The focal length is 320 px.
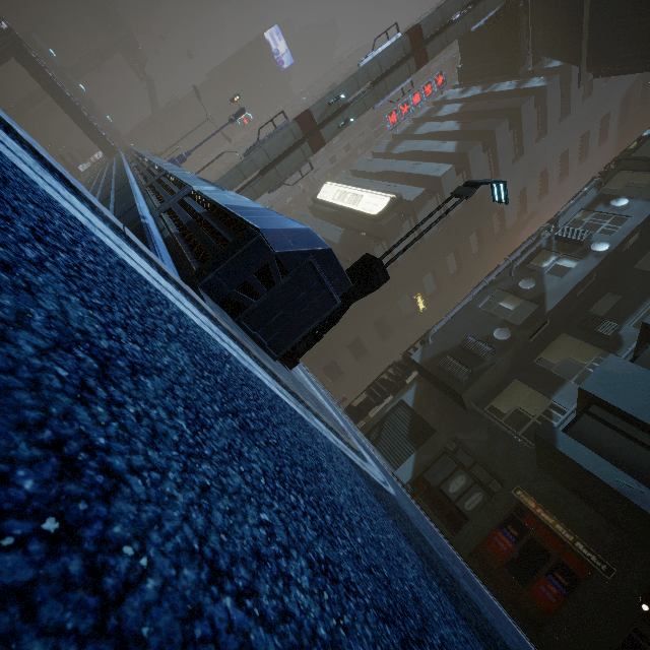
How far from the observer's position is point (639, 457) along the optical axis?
852 cm

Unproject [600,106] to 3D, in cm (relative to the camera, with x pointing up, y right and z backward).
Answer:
(2052, 2585, -3047)

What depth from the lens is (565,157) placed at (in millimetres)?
31812

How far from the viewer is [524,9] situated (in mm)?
24375

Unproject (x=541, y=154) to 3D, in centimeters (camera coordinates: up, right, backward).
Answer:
(1539, 1962, -2941)

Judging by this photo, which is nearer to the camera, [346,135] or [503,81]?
[503,81]

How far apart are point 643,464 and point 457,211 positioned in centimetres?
2324

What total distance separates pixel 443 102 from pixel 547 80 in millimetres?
10160

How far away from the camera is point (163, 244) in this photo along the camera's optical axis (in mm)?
6449

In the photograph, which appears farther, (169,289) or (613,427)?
(613,427)

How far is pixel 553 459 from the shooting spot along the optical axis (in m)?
9.98

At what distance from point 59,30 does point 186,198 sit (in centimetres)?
11015

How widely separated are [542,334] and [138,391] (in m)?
16.5

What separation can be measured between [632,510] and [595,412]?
2.51 metres

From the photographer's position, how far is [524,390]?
531 inches

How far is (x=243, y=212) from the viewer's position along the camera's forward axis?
20.6ft

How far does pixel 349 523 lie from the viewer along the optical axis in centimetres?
213

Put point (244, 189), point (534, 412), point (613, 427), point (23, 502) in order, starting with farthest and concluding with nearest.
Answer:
point (244, 189), point (534, 412), point (613, 427), point (23, 502)

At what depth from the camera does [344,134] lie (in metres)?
49.2

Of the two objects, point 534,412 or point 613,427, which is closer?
point 613,427

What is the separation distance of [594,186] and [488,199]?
41.6 feet

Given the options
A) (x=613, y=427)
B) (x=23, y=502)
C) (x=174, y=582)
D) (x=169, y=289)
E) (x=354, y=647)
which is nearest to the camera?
(x=23, y=502)

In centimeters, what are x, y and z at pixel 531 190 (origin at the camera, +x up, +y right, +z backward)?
(1280, 1966, -3092)
